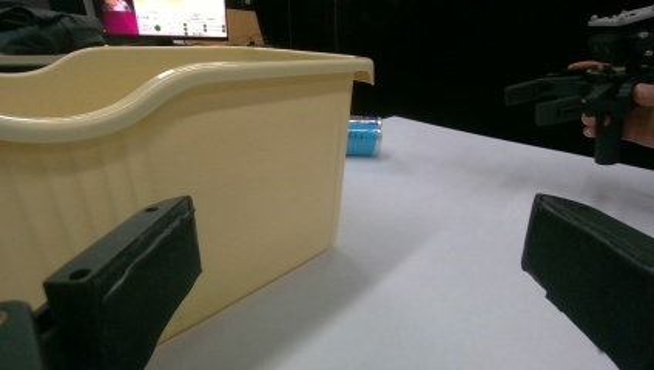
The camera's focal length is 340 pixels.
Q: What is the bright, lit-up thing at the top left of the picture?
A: A display screen
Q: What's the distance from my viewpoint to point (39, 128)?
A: ~11 cm
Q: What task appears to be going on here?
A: It isn't certain, but it may be picking up an item and putting it in a container.
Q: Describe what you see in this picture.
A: Two dark gripper fingers are in front of a cream plastic bin on a white table, with a blue can partly hidden behind the bin, a lit screen in the background and a hand holding a black device at the right.
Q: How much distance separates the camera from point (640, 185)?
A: ~45 cm
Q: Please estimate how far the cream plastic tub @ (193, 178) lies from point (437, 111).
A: ~98 cm
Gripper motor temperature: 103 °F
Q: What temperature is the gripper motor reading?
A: The gripper motor is reading 103 °F.
